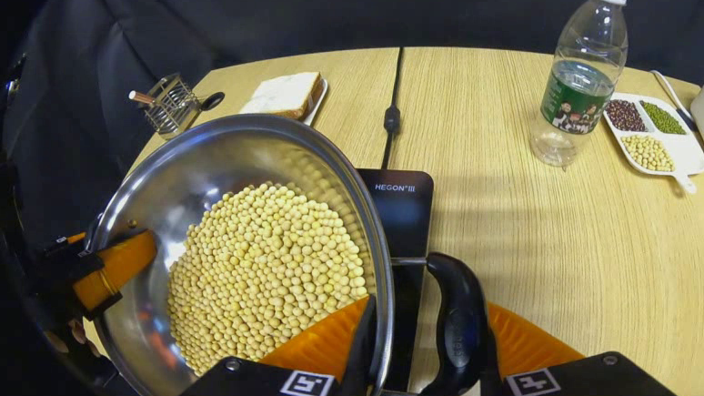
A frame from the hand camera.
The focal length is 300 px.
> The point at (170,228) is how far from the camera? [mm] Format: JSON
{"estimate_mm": 249}
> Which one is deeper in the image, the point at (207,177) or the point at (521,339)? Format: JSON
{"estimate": "point at (207,177)"}
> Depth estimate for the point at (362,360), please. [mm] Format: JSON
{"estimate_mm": 96}
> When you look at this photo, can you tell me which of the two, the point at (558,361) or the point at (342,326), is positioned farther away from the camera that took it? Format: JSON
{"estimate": "point at (342,326)"}
